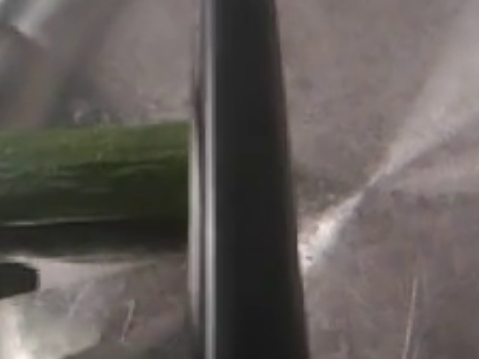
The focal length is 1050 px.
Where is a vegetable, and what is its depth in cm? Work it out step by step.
Location: (103, 174)
Edge pixels: (21, 130), (24, 222)
Size in the image = √((24 - 21)² + (222 - 130)²) = 92 px
Physical size ≈ 2.5 cm
Distance from the camera = focal length × physical size / size in the image = 1050 × 2.5 / 92 = 28.5 cm
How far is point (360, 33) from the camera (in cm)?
29.4
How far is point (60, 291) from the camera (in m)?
0.290
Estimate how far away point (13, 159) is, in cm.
28.8
